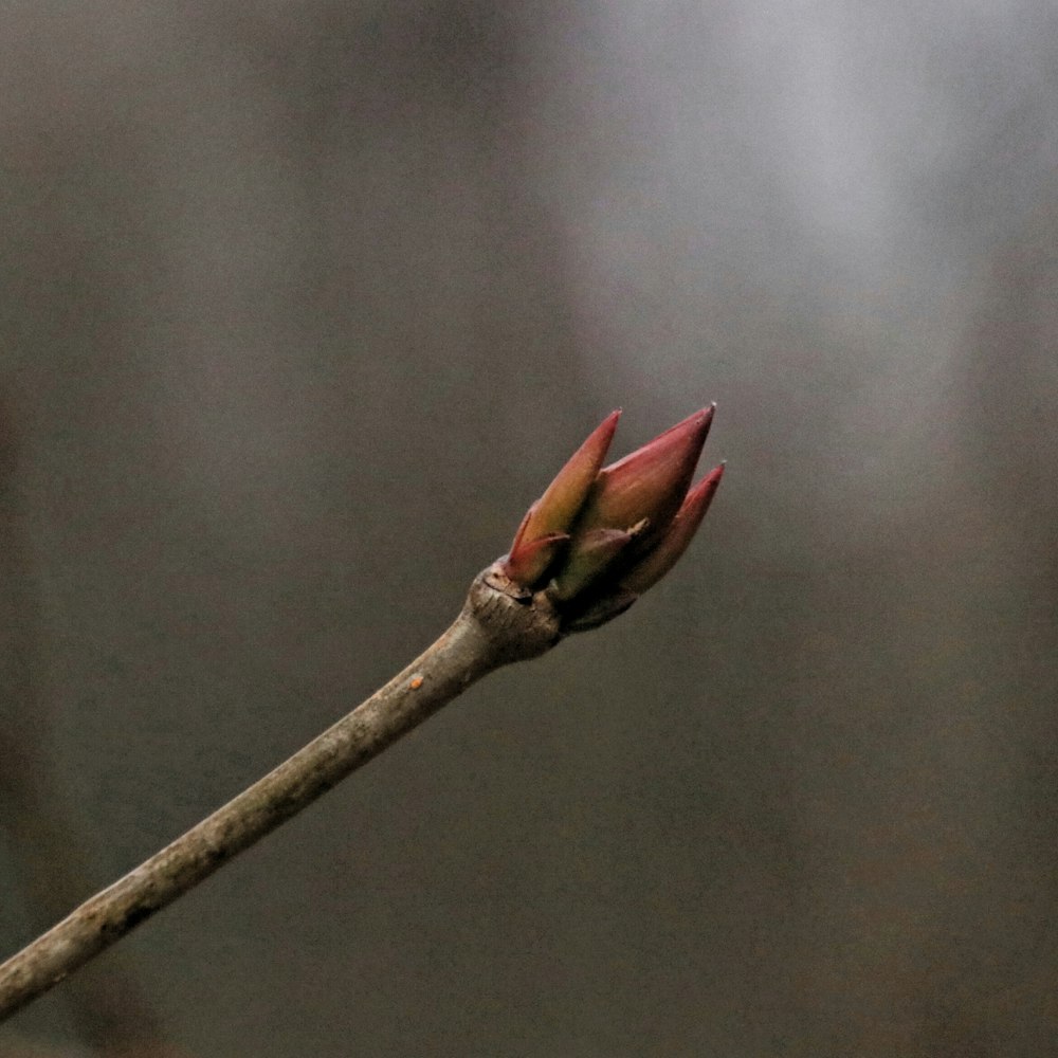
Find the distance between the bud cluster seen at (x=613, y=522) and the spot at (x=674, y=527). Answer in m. Roughly 0.003 m
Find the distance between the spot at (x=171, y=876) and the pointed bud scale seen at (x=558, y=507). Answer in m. Roughly 0.024 m
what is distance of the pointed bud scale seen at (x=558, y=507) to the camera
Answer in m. Roughly 0.068 m
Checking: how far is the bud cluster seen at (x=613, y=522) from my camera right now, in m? Roughly 0.067 m
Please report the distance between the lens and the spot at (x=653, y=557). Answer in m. Roughly 0.068 m
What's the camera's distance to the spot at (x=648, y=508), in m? Roughly 0.067 m
